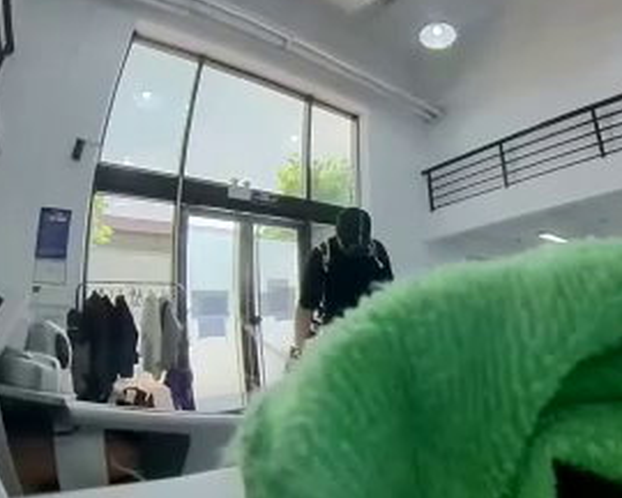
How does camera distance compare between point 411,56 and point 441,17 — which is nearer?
point 441,17

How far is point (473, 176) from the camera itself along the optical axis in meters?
5.031

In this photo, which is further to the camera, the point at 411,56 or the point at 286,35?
the point at 411,56

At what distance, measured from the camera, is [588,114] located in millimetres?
3389

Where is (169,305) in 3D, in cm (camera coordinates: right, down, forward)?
(-137.5, 52.0, 353.0)

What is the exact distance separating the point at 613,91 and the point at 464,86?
8.650ft

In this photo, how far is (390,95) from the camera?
557.4cm

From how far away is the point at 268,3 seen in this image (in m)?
4.507

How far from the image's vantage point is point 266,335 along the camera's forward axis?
175.28 inches

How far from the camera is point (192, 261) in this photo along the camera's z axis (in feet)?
13.937

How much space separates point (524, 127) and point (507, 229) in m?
1.611

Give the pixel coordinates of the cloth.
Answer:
(535, 367)

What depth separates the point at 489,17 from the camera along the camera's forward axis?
470.8 centimetres

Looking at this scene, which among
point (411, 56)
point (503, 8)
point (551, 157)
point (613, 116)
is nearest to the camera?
point (613, 116)

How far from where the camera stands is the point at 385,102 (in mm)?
5761

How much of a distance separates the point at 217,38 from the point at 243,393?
14.289 ft

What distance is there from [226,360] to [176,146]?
2527 mm

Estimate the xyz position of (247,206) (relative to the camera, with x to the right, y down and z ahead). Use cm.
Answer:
(-79.8, -52.6, 463.1)
